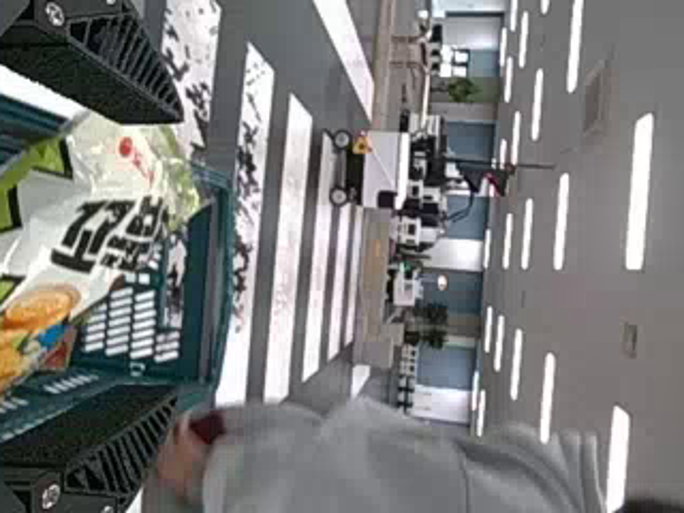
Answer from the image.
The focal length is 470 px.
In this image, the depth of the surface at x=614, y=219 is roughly 4280 millimetres.
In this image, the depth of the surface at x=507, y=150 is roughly 11294 millimetres.
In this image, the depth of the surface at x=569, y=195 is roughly 5849 millimetres.
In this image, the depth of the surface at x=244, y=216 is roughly 2656 millimetres.
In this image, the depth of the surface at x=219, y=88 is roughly 2236 millimetres.
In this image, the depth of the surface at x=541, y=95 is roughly 7965 millimetres.
